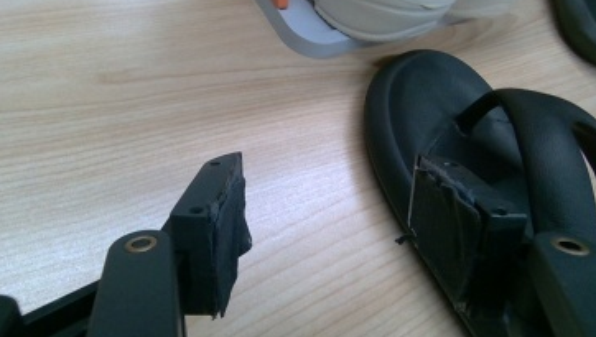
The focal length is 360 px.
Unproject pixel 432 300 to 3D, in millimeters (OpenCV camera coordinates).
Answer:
(66, 65, 175)

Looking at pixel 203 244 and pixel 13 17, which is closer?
pixel 203 244

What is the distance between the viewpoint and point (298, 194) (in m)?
0.176

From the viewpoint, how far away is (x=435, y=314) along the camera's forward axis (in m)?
0.172

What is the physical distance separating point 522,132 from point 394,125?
0.059m

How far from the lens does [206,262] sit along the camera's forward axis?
0.246 feet

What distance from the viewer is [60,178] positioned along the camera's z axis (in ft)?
0.471

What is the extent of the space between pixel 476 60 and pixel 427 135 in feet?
0.390

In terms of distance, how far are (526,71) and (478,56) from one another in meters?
0.049

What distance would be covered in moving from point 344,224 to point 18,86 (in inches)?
6.32

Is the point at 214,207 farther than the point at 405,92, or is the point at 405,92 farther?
the point at 405,92

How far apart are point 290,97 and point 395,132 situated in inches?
2.38

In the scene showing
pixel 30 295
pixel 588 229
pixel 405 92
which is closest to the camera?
pixel 30 295

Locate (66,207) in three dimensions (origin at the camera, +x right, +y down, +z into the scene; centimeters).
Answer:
(-9.2, 1.6, 14.0)

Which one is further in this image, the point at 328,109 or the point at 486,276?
the point at 328,109

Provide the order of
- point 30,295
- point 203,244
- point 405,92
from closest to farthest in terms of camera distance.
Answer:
point 203,244
point 30,295
point 405,92

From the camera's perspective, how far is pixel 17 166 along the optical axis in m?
0.140

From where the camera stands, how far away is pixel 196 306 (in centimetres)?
7.7

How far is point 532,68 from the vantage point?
29.7cm

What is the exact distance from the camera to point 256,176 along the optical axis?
0.173 metres

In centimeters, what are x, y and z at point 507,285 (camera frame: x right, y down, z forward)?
(4.5, 2.5, 7.7)

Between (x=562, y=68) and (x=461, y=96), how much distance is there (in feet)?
0.533

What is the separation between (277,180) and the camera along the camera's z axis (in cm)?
17.6
